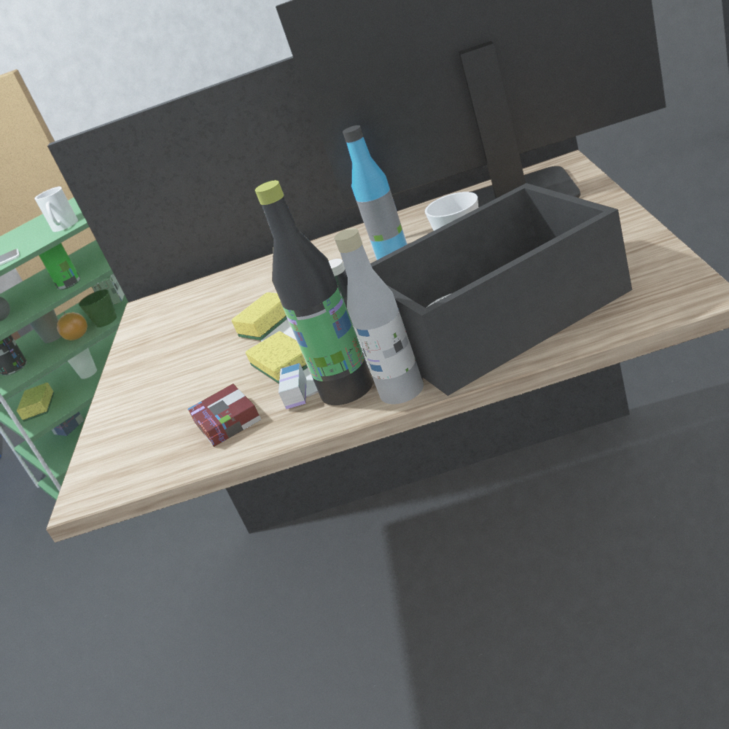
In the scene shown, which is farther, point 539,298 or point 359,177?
point 359,177

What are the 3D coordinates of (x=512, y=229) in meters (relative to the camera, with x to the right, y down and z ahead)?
(0.219, -0.199, 1.252)

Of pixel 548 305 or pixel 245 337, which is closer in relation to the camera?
pixel 548 305

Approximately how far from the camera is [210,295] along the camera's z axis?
160.0cm

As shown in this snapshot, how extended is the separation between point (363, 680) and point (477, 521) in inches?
17.34

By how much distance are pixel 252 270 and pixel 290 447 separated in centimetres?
63.2

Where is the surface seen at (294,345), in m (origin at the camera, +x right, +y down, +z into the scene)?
(-0.103, -0.029, 1.256)

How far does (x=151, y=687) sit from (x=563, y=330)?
46.77 inches

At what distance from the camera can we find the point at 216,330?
4.788 feet

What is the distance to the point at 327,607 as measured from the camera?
1.789 m

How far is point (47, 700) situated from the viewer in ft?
5.965

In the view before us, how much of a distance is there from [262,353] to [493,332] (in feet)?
1.225

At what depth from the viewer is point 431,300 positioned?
1.233 meters

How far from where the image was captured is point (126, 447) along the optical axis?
4.004 ft

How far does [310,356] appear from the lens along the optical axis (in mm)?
1098

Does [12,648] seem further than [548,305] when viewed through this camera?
Yes

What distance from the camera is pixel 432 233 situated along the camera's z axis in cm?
120.1
